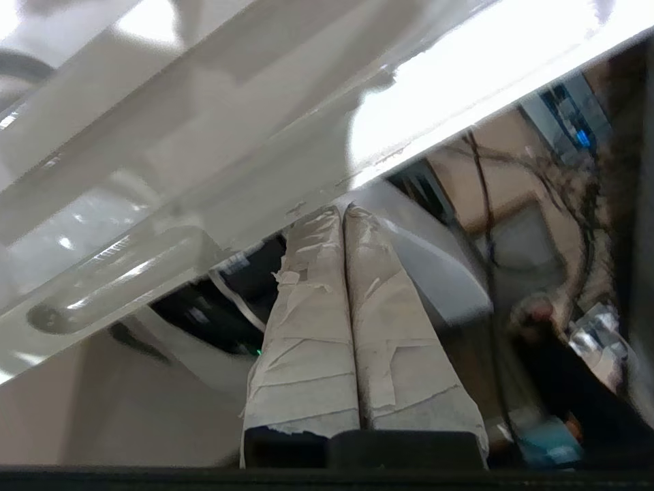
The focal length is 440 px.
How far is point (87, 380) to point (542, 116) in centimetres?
105.4
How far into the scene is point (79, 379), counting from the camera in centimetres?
90.6
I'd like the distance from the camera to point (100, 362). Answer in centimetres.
94.1
